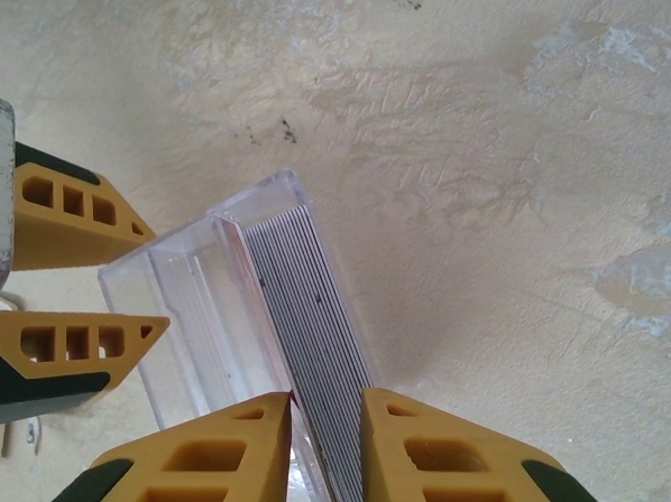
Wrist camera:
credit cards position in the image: column 305, row 288
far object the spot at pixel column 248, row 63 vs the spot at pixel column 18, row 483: The spot at pixel column 18, row 483.
